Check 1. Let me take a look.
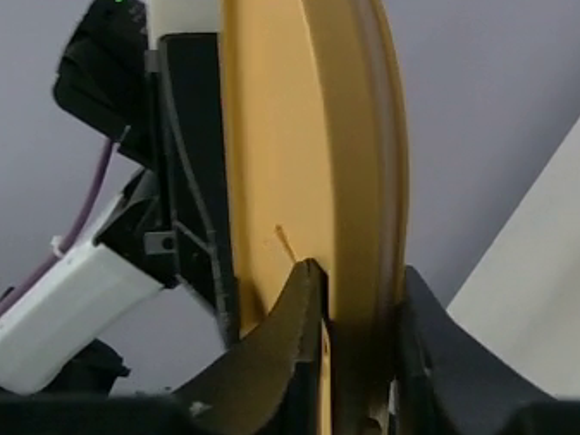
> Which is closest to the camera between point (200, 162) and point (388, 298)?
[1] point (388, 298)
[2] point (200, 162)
1
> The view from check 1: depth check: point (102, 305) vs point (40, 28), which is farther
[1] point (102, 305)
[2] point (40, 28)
2
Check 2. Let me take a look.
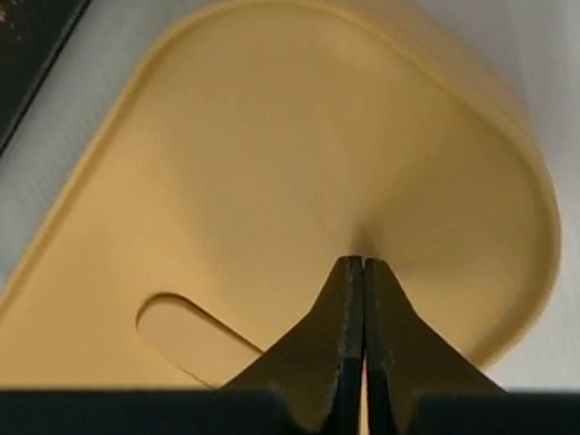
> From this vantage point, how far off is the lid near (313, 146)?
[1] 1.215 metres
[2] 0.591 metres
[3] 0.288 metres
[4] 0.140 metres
4
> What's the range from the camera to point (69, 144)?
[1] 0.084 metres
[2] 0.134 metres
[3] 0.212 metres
3
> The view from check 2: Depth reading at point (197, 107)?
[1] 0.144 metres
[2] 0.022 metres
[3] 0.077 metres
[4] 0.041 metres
1
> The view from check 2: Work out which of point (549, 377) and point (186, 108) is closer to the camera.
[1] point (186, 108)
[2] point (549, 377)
1
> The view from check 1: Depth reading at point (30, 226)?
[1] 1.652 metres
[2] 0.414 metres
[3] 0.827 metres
3
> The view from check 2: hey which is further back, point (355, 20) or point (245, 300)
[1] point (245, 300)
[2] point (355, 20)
1
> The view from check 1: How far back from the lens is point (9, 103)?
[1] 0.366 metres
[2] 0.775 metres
2
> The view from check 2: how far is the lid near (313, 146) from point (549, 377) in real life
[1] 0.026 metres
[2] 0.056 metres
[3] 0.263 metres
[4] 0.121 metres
4
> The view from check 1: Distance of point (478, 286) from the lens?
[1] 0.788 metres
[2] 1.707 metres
1
